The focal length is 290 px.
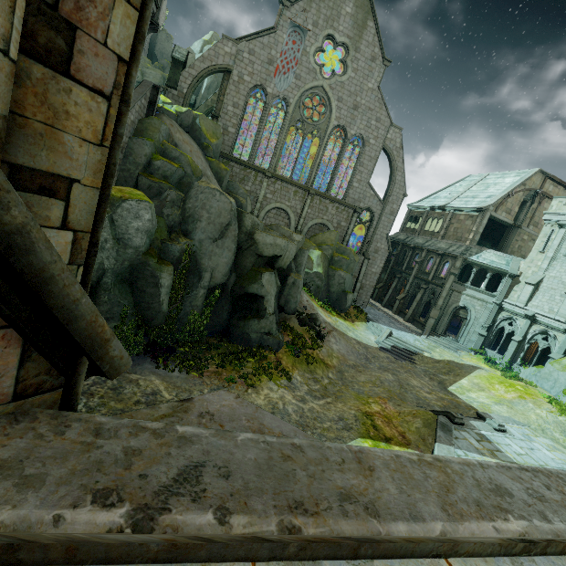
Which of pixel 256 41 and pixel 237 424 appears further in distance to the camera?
pixel 256 41

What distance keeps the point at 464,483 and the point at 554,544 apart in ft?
2.07

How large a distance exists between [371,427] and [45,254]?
1479cm

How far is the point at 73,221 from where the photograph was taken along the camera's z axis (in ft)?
10.5

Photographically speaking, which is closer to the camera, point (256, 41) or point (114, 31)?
point (114, 31)

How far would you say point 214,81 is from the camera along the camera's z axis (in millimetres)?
42703

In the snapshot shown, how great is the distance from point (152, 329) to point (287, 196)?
2095 centimetres

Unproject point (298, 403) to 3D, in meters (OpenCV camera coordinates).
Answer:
(0.73, 5.75, 14.05)

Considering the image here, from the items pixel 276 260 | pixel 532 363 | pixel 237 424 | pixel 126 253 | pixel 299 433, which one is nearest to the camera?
pixel 237 424

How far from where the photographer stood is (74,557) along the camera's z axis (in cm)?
122

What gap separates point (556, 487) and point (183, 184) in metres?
20.9

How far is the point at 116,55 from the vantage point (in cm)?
293

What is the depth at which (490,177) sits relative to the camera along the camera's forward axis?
1401 inches

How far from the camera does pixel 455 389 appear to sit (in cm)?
2080

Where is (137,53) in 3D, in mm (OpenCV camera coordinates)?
(-1515, -2391, 3031)

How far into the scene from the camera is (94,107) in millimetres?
2954

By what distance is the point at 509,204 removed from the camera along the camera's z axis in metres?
31.4

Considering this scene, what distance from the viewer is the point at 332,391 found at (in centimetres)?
1677

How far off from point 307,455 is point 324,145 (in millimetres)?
32136

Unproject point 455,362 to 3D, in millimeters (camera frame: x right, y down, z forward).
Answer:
(14208, 6589, 24059)

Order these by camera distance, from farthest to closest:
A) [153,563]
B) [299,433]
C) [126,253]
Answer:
[126,253] → [299,433] → [153,563]

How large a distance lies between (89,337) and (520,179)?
41362mm

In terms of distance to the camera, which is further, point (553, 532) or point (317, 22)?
point (317, 22)
